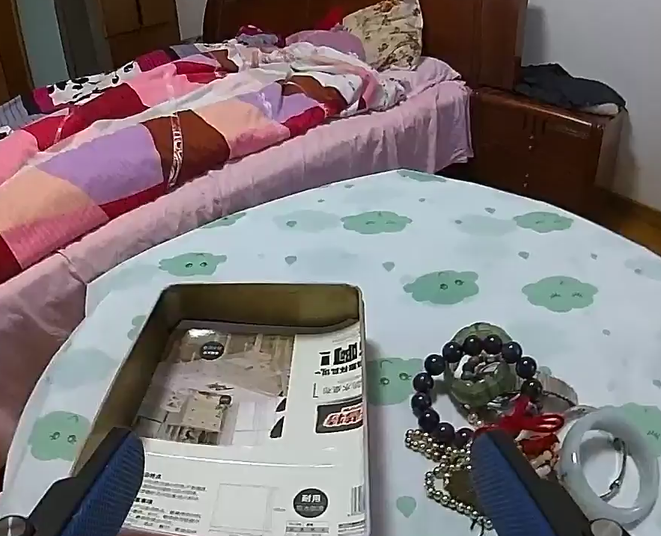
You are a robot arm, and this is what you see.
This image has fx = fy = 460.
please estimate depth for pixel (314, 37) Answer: Approximately 165.1 cm.
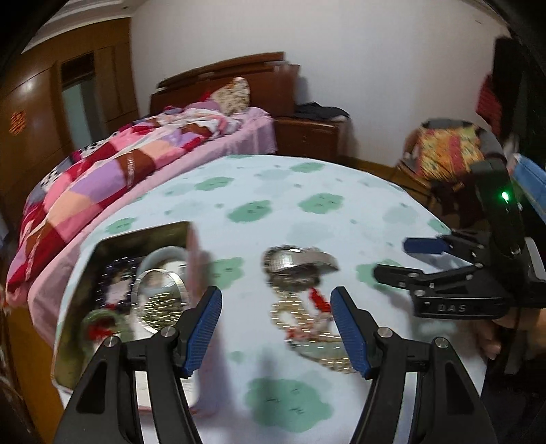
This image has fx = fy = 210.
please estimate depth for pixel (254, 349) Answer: Approximately 15.7 cm.
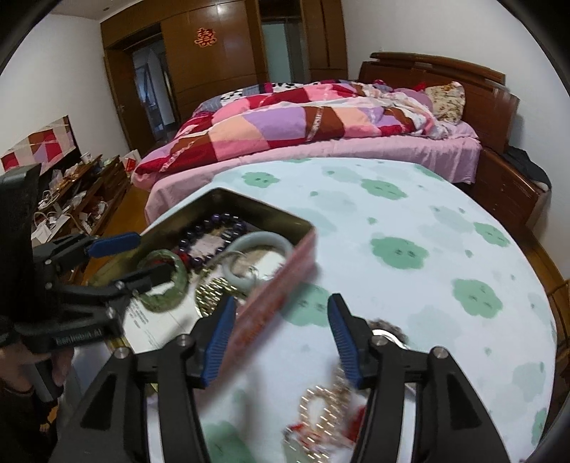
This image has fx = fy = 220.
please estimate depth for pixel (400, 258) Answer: Approximately 20.2 cm.
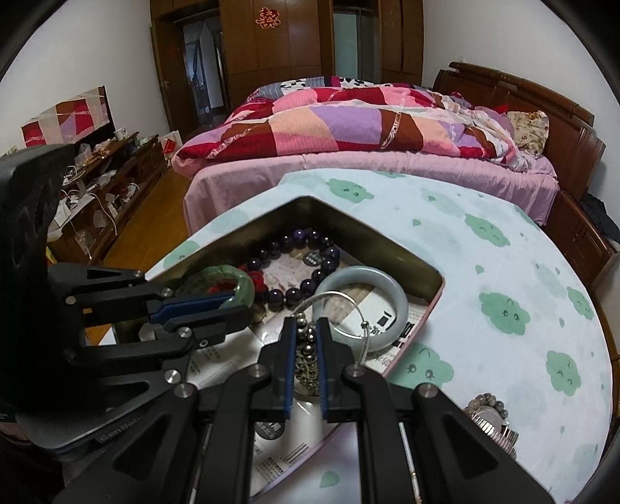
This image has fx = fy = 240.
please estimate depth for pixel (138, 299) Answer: Approximately 11.0 cm.
